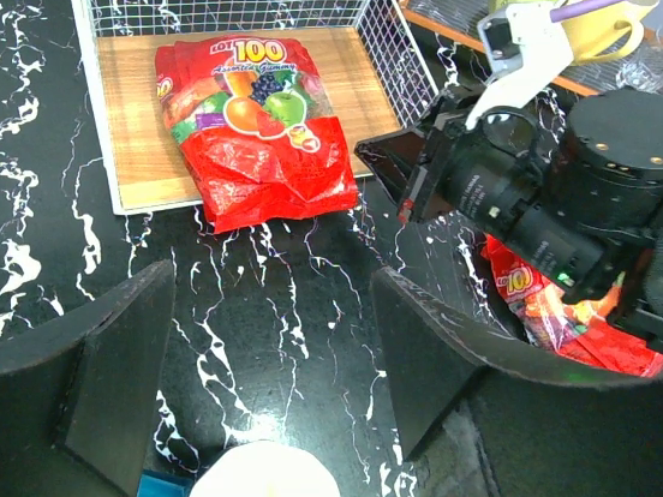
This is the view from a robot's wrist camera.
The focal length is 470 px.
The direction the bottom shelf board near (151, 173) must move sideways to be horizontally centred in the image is right.
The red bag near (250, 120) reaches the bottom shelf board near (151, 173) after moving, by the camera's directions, 0.09 metres left, 0.04 metres down and 0.02 metres forward.
